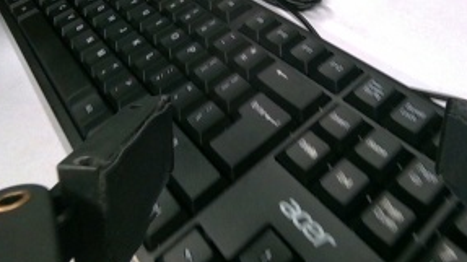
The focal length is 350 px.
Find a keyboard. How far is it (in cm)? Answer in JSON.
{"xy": [306, 197], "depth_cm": 12.9}
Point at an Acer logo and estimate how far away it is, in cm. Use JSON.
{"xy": [306, 225], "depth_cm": 12.3}
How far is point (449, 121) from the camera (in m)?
0.086
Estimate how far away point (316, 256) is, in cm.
11.5
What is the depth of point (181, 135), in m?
0.154
